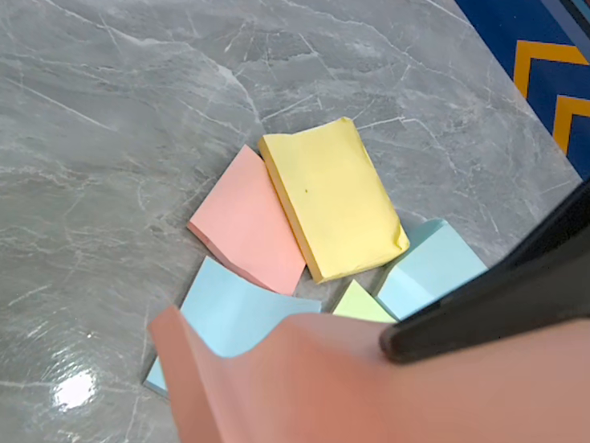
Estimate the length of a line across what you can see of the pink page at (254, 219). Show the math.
Real size ≈ 7.0 cm
Edges: (212, 189), (301, 253)
Size in pixels = √((301 - 212)² + (253 - 189)²) = 110 px
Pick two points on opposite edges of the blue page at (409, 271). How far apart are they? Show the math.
Real size ≈ 6.7 cm
Edges: (379, 290), (463, 240)
Size in pixels = √((463 - 379)² + (290 - 240)²) = 98 px
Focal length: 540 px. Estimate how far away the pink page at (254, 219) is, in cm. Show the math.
Depth = focal length · real size / size in pixels = 540 · 7.0 / 110 = 34.4 cm
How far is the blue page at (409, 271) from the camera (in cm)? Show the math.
Depth = focal length · real size / size in pixels = 540 · 6.7 / 98 = 36.9 cm
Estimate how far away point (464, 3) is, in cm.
73.7
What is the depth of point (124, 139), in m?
0.34
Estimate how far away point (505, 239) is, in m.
0.48
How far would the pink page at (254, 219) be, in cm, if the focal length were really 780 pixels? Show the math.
Depth = focal length · real size / size in pixels = 780 · 7.0 / 110 = 49.6 cm
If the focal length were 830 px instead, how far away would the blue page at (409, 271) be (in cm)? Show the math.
Depth = focal length · real size / size in pixels = 830 · 6.7 / 98 = 56.7 cm
